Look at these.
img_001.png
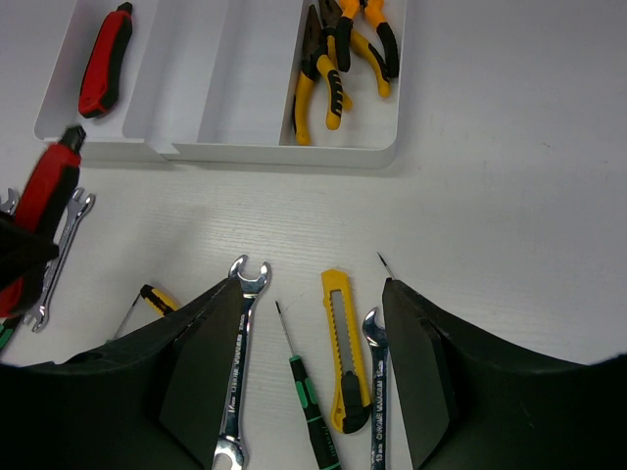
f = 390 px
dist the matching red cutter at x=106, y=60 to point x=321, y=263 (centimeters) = 33.1
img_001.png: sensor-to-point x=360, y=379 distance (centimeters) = 30.1
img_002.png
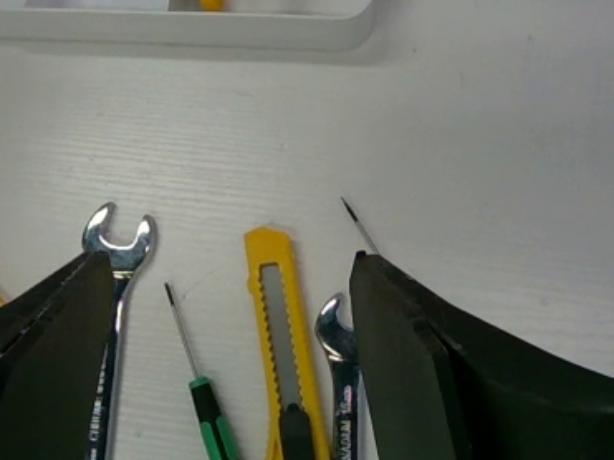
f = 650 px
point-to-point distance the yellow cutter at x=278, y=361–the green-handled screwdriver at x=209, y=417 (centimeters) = 4.1
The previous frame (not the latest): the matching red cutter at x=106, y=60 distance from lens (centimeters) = 42.1
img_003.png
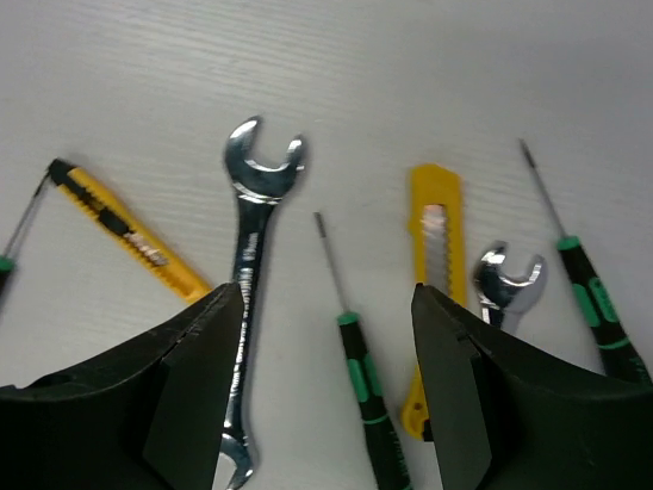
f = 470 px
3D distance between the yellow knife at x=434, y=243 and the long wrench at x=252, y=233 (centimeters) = 8.4
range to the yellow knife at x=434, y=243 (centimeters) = 21.3
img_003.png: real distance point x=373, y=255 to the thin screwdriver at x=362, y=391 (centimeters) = 6.2
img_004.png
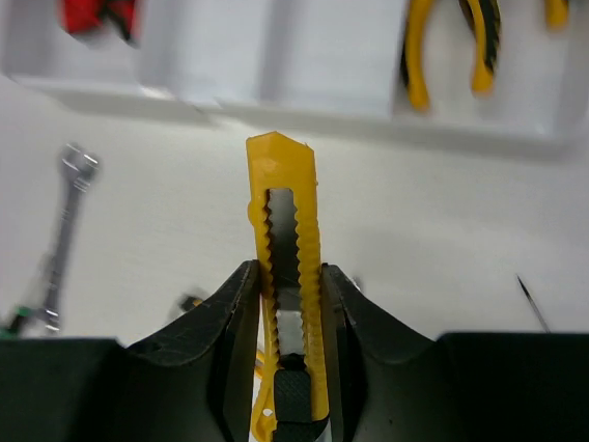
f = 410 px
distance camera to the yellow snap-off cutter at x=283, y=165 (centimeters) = 12.3
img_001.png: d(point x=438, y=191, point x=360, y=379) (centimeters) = 17.0
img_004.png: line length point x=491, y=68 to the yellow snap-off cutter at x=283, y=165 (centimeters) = 15.2
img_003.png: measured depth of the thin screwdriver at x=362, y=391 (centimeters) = 21.6
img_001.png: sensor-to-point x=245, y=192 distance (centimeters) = 37.0
